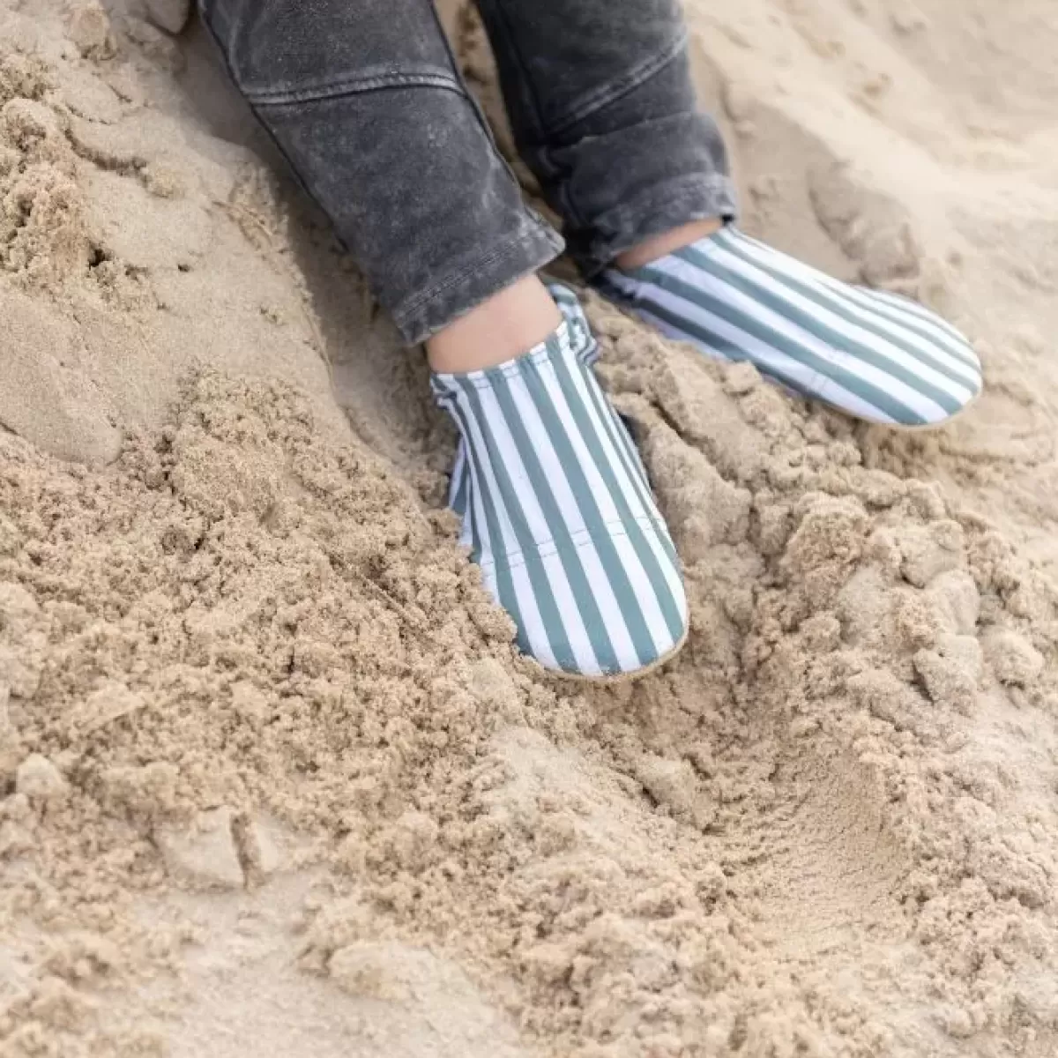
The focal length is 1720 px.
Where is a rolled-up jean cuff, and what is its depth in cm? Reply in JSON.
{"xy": [475, 281], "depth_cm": 54.3}
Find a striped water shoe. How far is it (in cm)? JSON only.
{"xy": [562, 508], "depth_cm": 53.0}
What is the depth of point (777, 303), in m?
0.585
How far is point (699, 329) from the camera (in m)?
0.593
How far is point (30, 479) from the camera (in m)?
0.478
